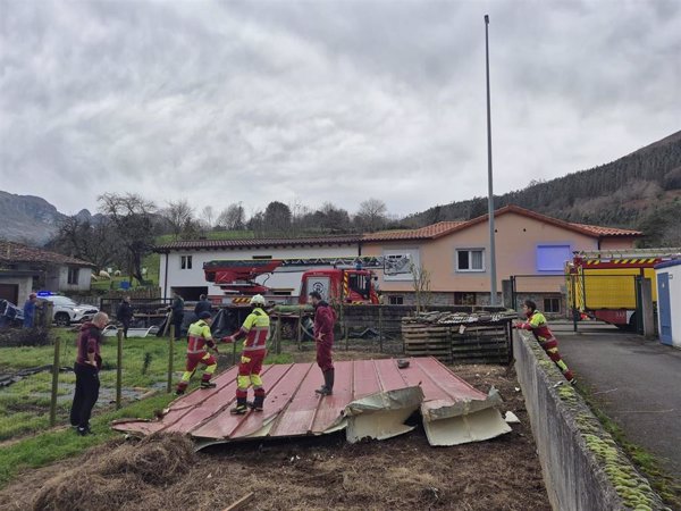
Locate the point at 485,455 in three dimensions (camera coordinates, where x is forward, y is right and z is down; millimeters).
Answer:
(5676, 1584, 2193)

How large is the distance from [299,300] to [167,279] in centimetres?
2067

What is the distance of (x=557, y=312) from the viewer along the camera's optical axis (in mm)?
27469

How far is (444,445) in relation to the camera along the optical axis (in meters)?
6.04

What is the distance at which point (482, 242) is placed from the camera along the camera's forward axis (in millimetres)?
29484

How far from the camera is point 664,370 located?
9.53 m

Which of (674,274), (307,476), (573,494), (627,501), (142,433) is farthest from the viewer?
(674,274)

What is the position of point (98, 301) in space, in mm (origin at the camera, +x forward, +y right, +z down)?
(36719, -17164, 3256)

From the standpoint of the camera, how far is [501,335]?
12.3m

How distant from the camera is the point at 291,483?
519cm

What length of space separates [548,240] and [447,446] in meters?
25.1

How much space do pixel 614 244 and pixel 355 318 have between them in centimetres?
1839

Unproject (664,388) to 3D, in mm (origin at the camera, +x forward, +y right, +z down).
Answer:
(7961, 4976, 2048)

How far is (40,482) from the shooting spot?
5.48 meters

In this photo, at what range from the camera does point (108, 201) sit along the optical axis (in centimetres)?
5288

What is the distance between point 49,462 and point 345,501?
380 cm

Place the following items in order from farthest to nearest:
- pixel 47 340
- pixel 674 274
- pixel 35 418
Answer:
pixel 47 340, pixel 674 274, pixel 35 418

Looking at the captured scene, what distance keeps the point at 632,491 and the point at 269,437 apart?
4584 millimetres

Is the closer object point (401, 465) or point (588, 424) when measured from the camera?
point (588, 424)

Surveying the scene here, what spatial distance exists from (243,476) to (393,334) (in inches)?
450

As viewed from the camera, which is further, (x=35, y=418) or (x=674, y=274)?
(x=674, y=274)

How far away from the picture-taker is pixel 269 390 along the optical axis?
9180 millimetres
